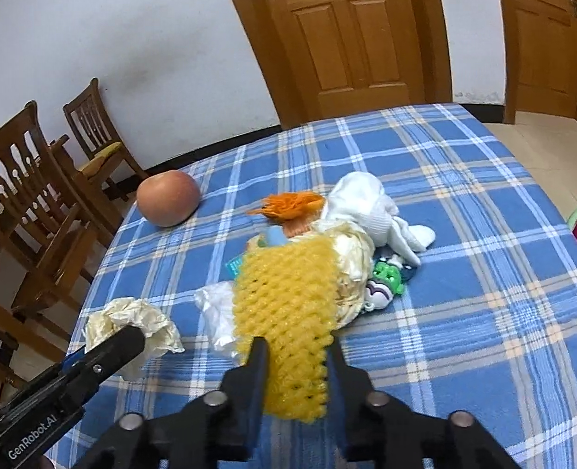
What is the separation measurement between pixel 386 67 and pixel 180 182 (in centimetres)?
160.3

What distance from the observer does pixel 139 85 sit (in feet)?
4.458

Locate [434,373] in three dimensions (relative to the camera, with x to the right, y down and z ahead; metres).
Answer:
(0.088, 0.080, 0.138)

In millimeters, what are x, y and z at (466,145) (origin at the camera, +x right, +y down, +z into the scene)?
(203, -111, 273)

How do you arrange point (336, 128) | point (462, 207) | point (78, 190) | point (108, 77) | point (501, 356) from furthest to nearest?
point (108, 77) > point (78, 190) > point (336, 128) > point (462, 207) > point (501, 356)

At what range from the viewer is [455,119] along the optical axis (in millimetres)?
319

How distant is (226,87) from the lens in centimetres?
140.0

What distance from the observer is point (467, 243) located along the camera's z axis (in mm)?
192

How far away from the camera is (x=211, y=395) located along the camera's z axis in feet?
0.240

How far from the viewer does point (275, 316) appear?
0.125 m

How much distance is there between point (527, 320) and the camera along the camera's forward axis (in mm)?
133

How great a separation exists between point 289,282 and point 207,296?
3.68 inches

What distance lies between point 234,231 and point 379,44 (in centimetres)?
160.8

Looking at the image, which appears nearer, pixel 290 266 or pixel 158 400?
pixel 290 266

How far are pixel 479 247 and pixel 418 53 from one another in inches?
65.26

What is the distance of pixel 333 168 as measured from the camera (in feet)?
1.012

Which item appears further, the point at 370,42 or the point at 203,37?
the point at 370,42
